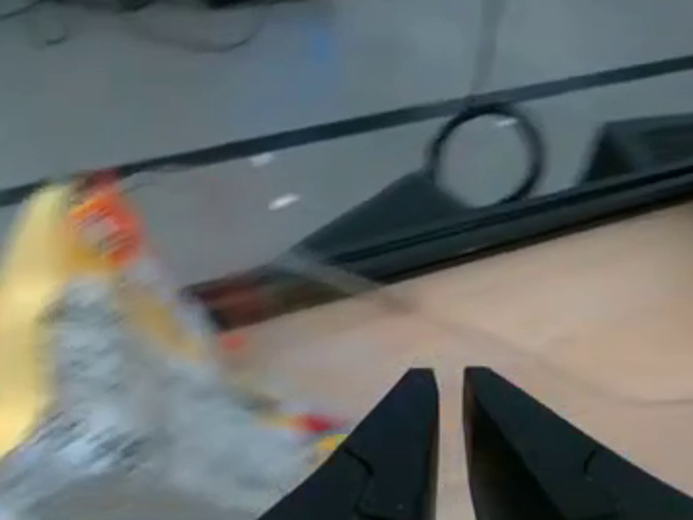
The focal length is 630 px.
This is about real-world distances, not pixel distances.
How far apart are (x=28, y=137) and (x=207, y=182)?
1.749ft

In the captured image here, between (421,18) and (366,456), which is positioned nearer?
(366,456)

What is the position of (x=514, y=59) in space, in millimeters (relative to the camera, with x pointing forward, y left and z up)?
(2038, -552, 653)

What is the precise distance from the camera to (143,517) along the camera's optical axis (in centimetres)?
13.3

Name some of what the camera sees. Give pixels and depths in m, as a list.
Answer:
- crinkled chip bag (53,388): 0.134 m

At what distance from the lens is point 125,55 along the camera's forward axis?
2015mm

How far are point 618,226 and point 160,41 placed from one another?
197.6 cm

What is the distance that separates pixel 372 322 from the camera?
32.1 centimetres

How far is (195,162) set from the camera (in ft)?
5.544

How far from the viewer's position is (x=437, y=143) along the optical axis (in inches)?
57.81

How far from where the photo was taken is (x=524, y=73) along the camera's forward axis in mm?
1987

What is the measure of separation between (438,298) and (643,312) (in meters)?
0.111

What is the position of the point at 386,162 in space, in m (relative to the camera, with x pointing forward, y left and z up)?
(1.697, -0.111, 0.260)

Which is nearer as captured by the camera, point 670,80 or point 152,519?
point 152,519

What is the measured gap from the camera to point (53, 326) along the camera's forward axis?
139 mm

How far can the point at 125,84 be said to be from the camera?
6.284ft

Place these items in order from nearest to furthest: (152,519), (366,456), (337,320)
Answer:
(366,456) < (152,519) < (337,320)

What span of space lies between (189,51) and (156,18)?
232 mm
